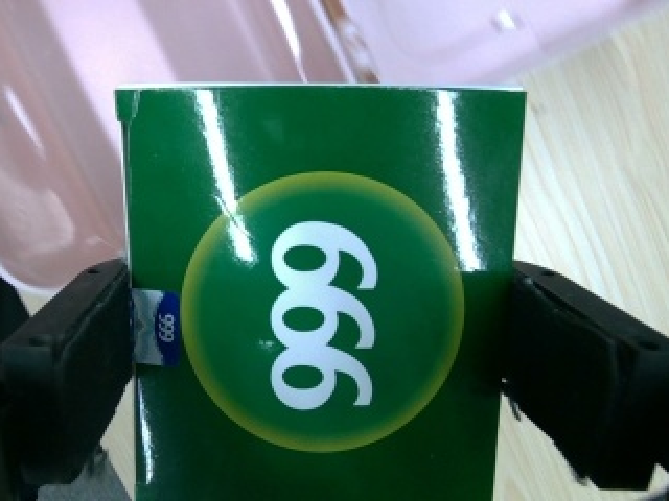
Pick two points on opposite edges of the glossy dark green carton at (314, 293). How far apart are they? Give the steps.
Physical span ≈ 6.2 cm
Edges: (176, 293), (504, 293)
Span in the image = 504 − 176 = 328 px
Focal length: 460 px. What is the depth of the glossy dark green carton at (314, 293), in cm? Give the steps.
Depth = focal length × physical span ÷ span in the image = 460 × 6.2 ÷ 328 = 8.7 cm
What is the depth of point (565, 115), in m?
0.30
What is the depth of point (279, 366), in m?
0.09
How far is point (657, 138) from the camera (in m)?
0.31
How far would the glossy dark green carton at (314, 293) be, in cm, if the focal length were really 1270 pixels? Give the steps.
Depth = focal length × physical span ÷ span in the image = 1270 × 6.2 ÷ 328 = 24.0 cm
